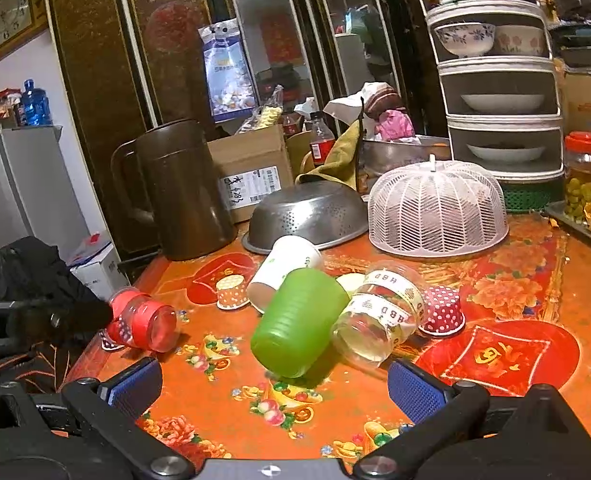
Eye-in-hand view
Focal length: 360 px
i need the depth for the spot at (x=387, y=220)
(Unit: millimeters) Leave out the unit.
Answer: 483
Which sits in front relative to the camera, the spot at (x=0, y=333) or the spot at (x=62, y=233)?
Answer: spot at (x=0, y=333)
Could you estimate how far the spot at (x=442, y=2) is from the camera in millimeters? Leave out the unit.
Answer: 480
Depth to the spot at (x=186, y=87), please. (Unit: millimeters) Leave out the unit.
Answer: 1119
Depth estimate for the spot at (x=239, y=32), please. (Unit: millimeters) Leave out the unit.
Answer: 1076
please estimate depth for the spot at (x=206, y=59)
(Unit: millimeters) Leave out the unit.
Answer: 1084
